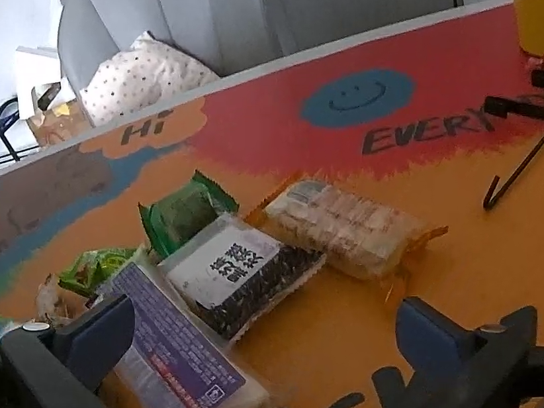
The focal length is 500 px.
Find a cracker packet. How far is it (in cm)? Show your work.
Position in the image: (347, 230)
Endpoints: (333, 267), (359, 197)
Span in the image = √((359 - 333)² + (267 - 197)²) = 75 px
Actual span ≈ 3.9 cm
Depth = focal length · actual span / span in the image = 500 · 3.9 / 75 = 26.0 cm
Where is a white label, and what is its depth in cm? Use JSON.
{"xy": [241, 275], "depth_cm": 23.1}
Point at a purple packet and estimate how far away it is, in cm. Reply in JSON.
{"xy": [181, 341], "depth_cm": 19.8}
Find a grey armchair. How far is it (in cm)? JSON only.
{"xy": [167, 3], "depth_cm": 102.7}
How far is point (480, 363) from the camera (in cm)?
7.8
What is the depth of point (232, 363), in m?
0.182
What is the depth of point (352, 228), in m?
0.239
